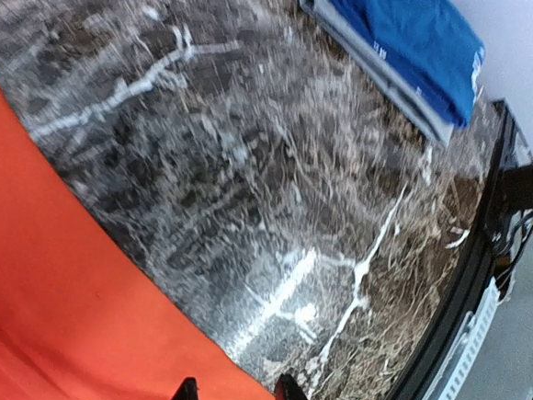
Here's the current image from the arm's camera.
In a horizontally flipped print of this photo, which half, left or right, should you tell a friend to check for the part of the cloth seen at column 424, row 37? Answer: left
If you had to point to where the red fabric seen at column 68, row 348 isn't, would you point left or right of centre? Answer: right
